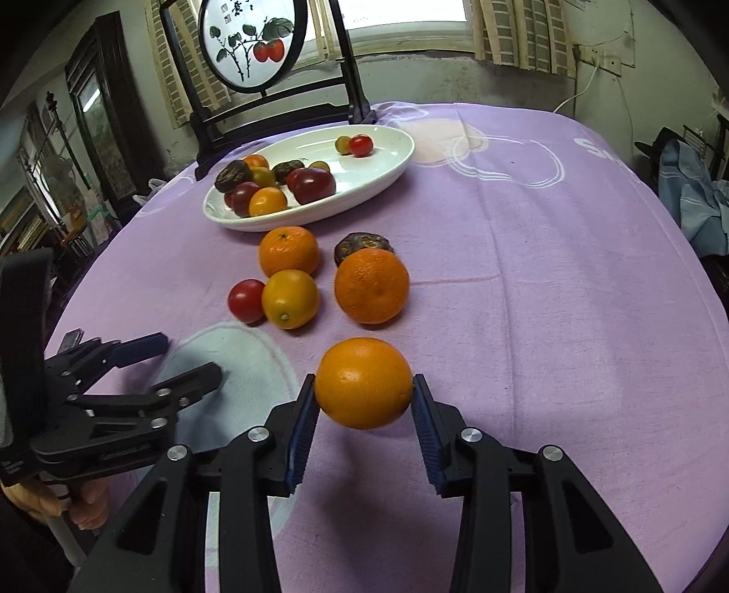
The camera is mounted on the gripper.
> which one closer to camera, the plate or the red tomato located at [244, 297]?
the red tomato
> Jaw opening for the bigger orange located at [363, 383]?
about 3.9 cm
> Which is more close to camera, the dark wrinkled fruit located at [355, 241] or the cloth located at [563, 314]?
the cloth
> Could you estimate how far the bigger orange located at [363, 383] is from the camera?
about 9.9 cm
> How far do you reckon the bigger orange located at [363, 383] is from the dark wrinkled fruit located at [355, 241]?
about 11.9 cm
> For the log: distance between the red tomato located at [244, 297] and the cloth located at [563, 314]?
about 20.8 cm
